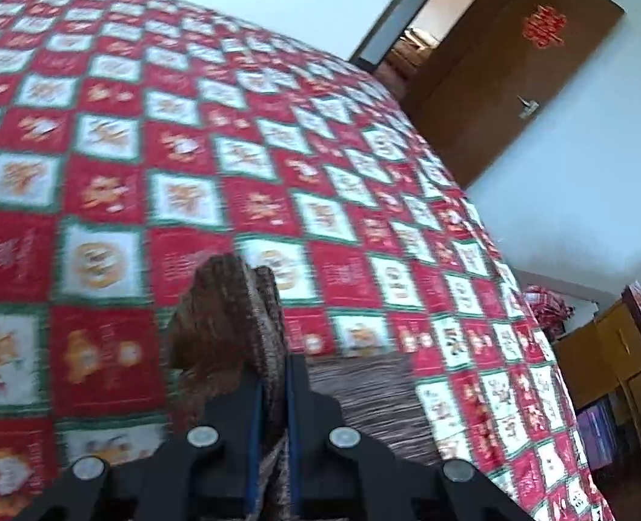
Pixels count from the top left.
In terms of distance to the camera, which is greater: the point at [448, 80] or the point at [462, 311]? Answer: the point at [448, 80]
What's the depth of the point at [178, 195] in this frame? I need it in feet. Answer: around 1.3 ft
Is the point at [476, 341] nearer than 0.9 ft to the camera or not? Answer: no
